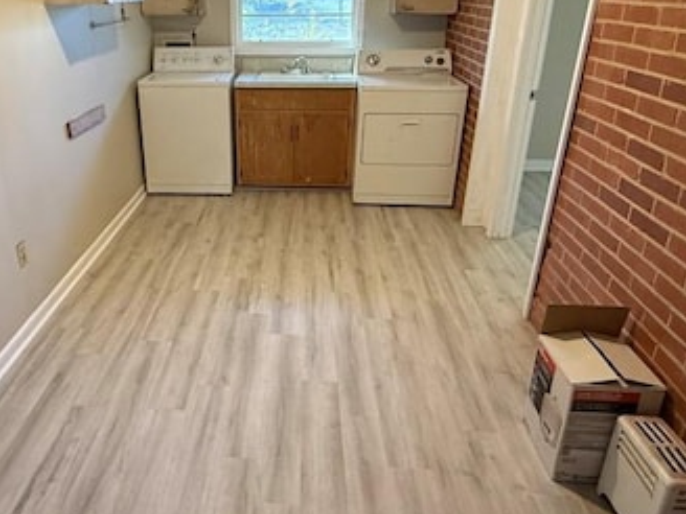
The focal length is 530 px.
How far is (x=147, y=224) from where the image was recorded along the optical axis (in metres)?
3.40

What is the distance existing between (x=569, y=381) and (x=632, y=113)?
2.92 ft

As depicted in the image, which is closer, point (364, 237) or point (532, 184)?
point (364, 237)

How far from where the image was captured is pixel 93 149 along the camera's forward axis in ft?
9.35

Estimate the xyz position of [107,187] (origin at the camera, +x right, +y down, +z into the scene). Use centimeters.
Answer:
(-148, -45, 311)

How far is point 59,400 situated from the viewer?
196 centimetres

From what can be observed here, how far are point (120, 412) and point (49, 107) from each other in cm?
145

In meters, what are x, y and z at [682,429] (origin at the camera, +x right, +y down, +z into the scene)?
(0.92, 0.46, 1.71)

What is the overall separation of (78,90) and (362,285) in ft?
6.06

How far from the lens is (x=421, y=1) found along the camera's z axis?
3.73 m

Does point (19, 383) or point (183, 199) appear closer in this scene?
point (19, 383)

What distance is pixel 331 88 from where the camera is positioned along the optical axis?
3.64m

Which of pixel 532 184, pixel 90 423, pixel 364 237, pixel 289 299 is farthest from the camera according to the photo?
pixel 532 184

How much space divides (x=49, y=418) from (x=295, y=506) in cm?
96

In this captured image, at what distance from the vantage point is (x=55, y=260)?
8.08 feet

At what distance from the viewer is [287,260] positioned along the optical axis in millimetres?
3087

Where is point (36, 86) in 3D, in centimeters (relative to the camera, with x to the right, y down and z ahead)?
(-139, -78, 217)

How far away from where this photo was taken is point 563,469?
1.86 metres

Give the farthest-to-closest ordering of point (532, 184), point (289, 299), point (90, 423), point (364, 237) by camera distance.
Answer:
point (532, 184), point (364, 237), point (289, 299), point (90, 423)

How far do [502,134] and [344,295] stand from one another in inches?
54.9

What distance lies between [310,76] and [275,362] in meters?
2.40

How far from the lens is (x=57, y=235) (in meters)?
2.47

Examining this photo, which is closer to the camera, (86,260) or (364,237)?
(86,260)
